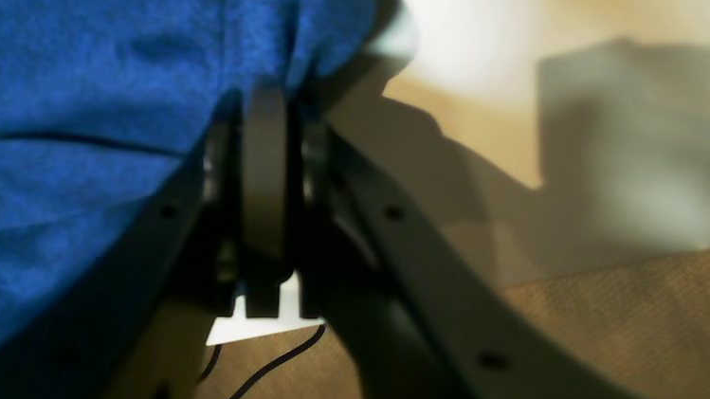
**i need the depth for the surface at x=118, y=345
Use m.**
0.057

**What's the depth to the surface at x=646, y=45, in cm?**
12.3

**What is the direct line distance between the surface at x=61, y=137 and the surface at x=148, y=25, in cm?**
4.8

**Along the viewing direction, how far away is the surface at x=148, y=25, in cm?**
12.4

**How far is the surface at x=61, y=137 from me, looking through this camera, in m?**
0.143

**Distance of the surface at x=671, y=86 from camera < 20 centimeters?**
Yep

